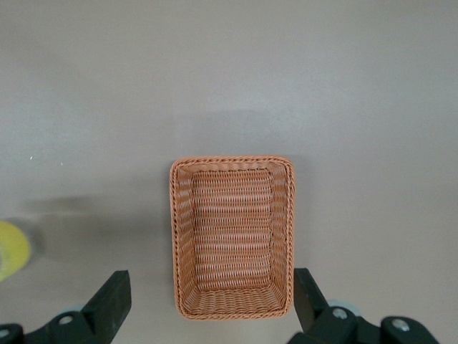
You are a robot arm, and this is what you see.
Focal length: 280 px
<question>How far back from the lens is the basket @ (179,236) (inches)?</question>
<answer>22.0 inches</answer>
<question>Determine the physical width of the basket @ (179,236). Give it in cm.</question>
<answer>24.1 centimeters</answer>
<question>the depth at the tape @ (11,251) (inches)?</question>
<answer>21.7 inches</answer>
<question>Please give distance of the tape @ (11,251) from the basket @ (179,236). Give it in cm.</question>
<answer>34.0 centimeters</answer>
